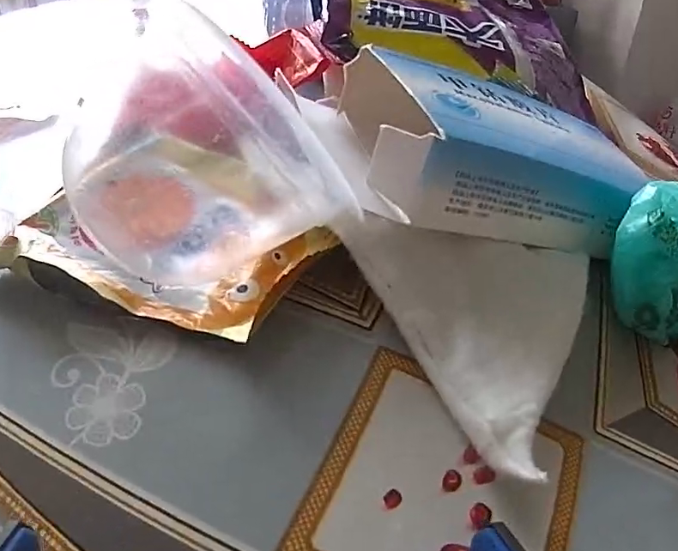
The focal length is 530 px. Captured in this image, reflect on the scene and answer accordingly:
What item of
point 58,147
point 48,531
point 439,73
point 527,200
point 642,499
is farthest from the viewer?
point 58,147

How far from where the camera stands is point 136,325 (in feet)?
0.488

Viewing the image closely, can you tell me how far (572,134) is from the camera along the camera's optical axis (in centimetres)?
19.7

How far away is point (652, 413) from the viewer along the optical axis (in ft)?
0.503

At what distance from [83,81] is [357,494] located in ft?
0.948

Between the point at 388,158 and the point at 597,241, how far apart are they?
9.0 cm

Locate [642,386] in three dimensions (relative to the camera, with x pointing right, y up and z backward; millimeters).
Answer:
(108, -32, -161)

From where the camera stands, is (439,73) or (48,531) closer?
(48,531)

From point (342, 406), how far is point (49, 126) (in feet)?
0.700

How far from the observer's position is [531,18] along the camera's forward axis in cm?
33.4

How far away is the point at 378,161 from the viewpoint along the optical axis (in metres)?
0.160

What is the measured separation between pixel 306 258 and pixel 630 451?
0.385 feet

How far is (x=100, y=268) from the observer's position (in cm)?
15.2

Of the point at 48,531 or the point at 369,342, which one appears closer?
the point at 48,531

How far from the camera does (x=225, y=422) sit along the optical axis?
12.9 centimetres

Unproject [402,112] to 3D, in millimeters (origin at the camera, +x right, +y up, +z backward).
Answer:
(22, 53, -165)

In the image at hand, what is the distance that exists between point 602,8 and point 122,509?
1595 millimetres

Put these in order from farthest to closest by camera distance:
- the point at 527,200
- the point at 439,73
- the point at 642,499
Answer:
the point at 439,73, the point at 527,200, the point at 642,499

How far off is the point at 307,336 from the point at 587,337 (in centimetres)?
10.1

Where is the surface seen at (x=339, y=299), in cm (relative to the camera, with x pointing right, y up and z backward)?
(0.0, -0.8, -16.8)

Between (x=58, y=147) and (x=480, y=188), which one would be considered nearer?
(x=480, y=188)

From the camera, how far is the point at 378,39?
22.0 centimetres

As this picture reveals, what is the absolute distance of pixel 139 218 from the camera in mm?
150
